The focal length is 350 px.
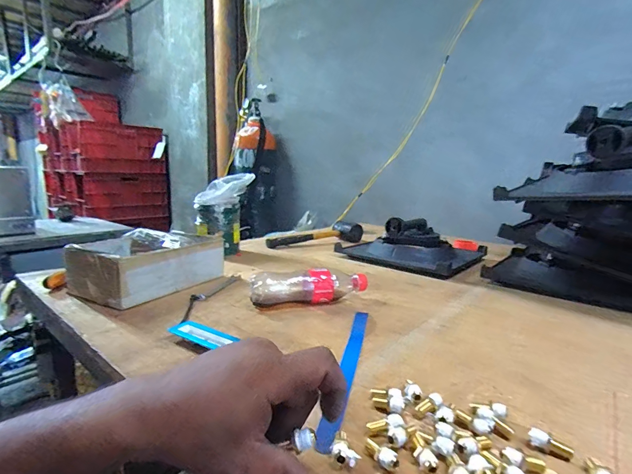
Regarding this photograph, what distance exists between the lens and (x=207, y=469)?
20.4 centimetres

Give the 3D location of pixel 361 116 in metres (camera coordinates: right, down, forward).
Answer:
(0.213, -0.570, 1.638)

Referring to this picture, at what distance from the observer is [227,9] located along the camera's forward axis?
1884 millimetres

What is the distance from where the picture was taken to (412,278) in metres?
0.728

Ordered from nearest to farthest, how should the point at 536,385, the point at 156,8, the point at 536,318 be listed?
the point at 536,385 < the point at 536,318 < the point at 156,8

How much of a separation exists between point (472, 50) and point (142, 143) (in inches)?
72.85

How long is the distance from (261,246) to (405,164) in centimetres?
78.5

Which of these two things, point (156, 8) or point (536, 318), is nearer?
point (536, 318)

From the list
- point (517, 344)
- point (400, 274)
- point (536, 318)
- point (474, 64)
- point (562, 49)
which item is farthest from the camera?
point (474, 64)

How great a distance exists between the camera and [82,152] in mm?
2041

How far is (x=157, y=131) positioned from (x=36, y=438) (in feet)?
7.112

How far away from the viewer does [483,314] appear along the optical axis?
0.539 meters

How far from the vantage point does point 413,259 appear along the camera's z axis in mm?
808

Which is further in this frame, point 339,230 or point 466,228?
point 466,228

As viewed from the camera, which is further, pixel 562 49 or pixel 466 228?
pixel 466 228

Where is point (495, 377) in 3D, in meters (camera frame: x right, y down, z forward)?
(0.191, 0.149, 0.369)

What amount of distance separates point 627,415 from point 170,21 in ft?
8.200

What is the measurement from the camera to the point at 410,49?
4.820 feet

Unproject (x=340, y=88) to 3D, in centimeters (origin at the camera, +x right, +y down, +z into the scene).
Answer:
(11.5, -70.5, 165.0)

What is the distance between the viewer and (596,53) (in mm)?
961

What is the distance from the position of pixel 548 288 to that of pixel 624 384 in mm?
326

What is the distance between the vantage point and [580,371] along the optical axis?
0.386 metres

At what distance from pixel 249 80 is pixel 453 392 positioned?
1.770m
